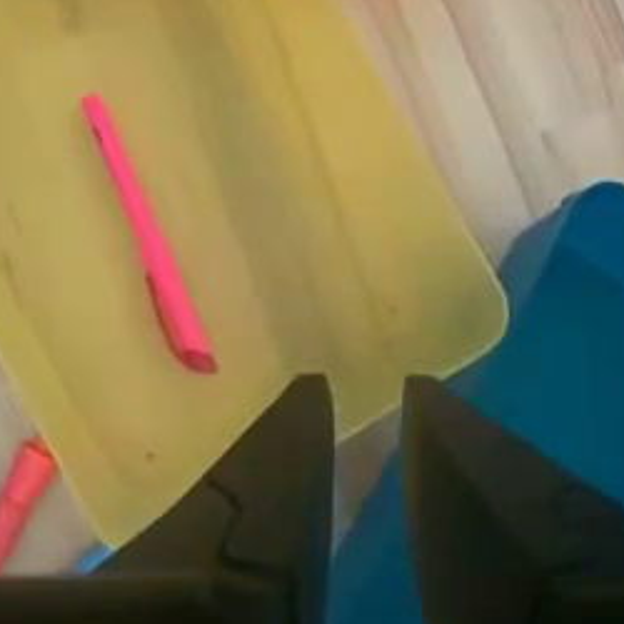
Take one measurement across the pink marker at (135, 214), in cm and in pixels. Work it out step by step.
Actual size ≈ 13.8 cm
Opposite edges: (86, 96), (201, 372)
Size in the image = √((201 - 86)² + (372 - 96)²) = 299 px
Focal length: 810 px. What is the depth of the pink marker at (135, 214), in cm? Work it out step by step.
Distance = focal length · actual size / size in the image = 810 · 13.8 / 299 = 37.4 cm
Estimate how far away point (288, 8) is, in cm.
37.8
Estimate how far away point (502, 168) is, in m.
0.413
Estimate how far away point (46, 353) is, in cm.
36.3
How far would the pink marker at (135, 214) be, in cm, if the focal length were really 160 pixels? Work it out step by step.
Distance = focal length · actual size / size in the image = 160 · 13.8 / 299 = 7.4 cm
